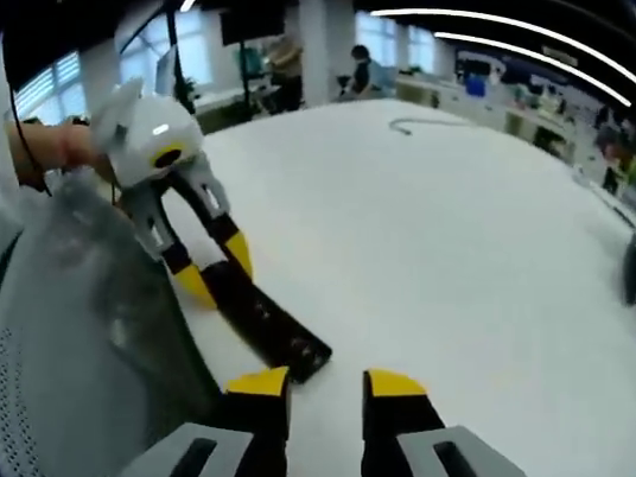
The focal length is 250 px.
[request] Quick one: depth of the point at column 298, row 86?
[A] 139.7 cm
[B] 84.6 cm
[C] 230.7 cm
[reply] C
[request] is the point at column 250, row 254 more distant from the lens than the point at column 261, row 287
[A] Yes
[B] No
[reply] A
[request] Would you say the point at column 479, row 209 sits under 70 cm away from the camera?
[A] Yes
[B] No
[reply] A
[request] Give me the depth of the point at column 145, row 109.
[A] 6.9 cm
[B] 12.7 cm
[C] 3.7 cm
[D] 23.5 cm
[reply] B
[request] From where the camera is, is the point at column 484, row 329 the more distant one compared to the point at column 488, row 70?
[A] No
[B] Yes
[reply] A
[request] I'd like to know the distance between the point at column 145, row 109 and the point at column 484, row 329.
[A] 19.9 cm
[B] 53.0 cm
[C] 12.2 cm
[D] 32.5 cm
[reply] D
